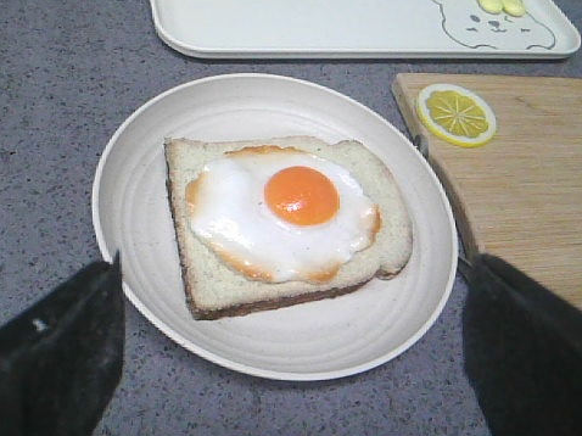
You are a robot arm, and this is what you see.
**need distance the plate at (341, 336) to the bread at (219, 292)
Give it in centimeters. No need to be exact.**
About 7 centimeters.

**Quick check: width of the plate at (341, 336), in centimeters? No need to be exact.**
About 20 centimeters.

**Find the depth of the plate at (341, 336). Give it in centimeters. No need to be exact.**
About 31 centimeters.

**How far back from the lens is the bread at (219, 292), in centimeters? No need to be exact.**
About 29 centimeters.

